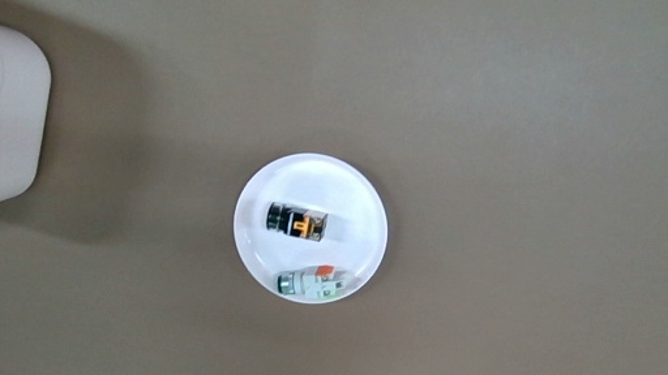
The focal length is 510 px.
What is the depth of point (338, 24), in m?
0.562
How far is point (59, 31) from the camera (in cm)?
57.1
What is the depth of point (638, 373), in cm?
65.7
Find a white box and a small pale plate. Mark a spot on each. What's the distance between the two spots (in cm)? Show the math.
White box: pixel (9, 67), depth ≈ 49.7 cm
Small pale plate: pixel (307, 180), depth ≈ 59.9 cm
Offset across the image ≈ 29.8 cm
Depth offset = 59.9 − 49.7 = 10.2 cm
Straight-line distance = √(offset across the image² + depth offset²) = √(29.8² + 10.2²) = 31.5 cm
